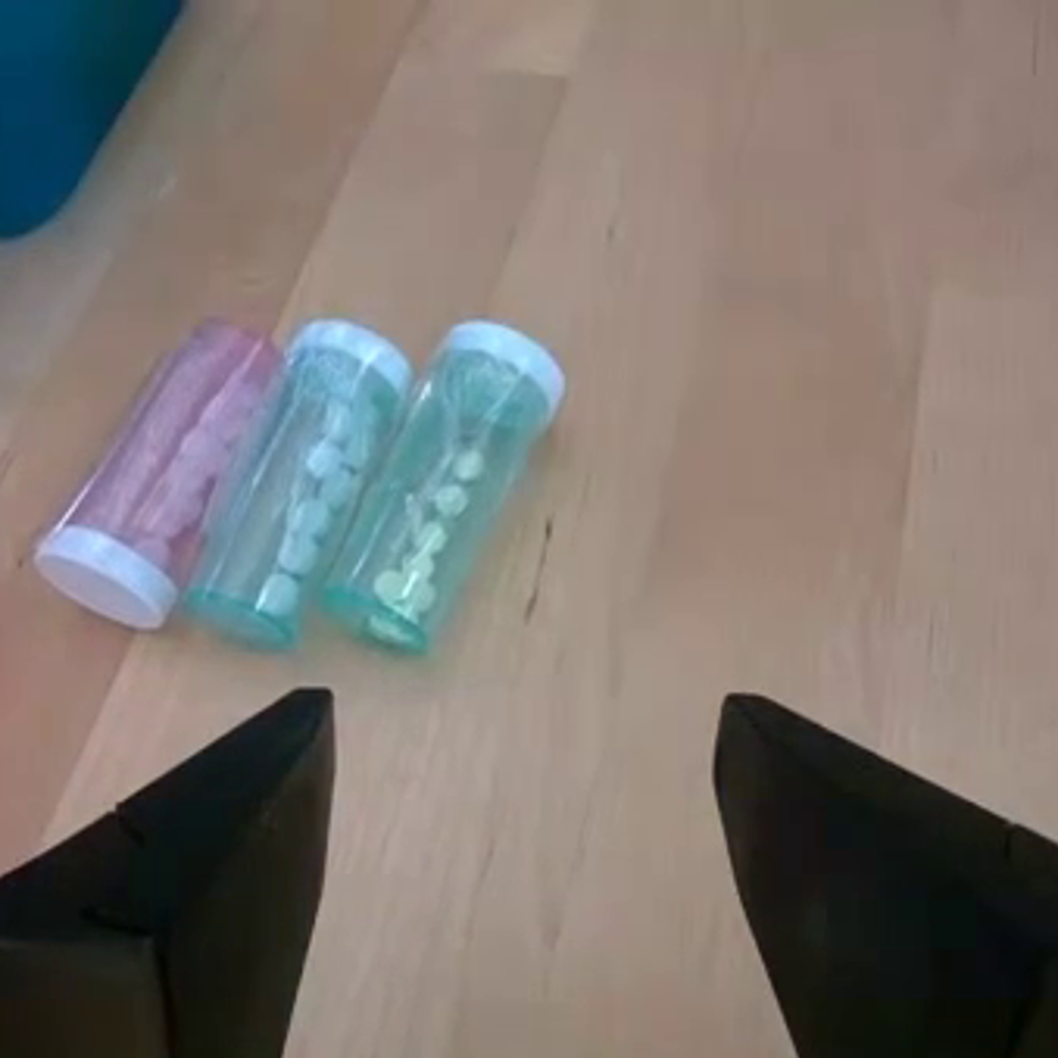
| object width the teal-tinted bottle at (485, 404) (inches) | 0.9 |
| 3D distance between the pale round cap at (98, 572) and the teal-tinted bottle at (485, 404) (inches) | 3.1 |
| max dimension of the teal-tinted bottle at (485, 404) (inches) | 2.6 |
